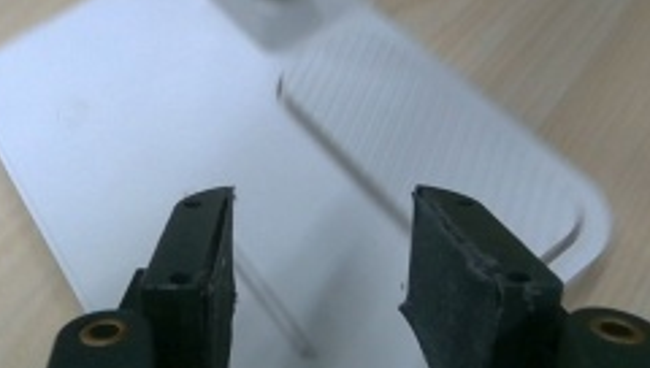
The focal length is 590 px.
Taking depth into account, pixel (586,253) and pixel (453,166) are 1.5 inches apart.
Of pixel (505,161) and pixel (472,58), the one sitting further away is pixel (472,58).
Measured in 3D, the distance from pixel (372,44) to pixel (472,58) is 1.6 inches.
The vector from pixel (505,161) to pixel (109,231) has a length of 4.1 inches.
